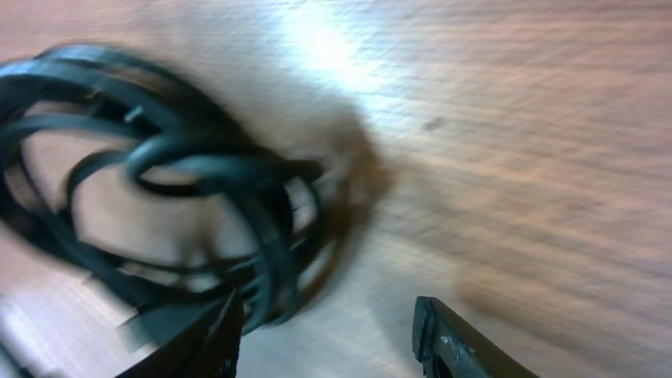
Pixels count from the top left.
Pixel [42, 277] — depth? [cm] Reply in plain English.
About 30.6 centimeters from the camera.
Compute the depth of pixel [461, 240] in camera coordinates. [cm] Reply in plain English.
I'd estimate 10.1 centimeters.
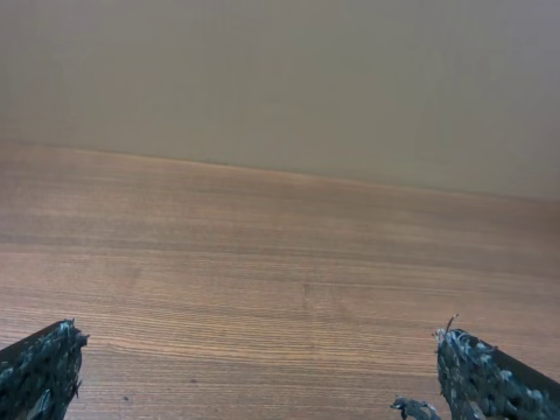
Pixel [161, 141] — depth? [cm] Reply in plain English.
About 59.9 centimeters from the camera.
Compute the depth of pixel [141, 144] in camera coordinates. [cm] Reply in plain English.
I'd estimate 59.9 centimeters.
